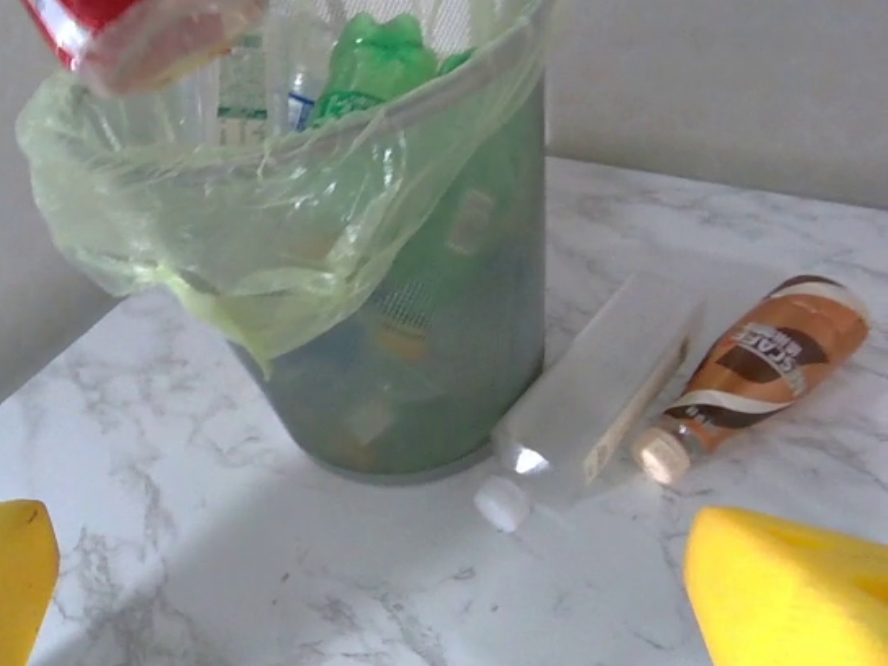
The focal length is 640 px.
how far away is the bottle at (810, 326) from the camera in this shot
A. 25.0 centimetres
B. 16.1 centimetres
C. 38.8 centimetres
C
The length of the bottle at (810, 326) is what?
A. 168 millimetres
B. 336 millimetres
A
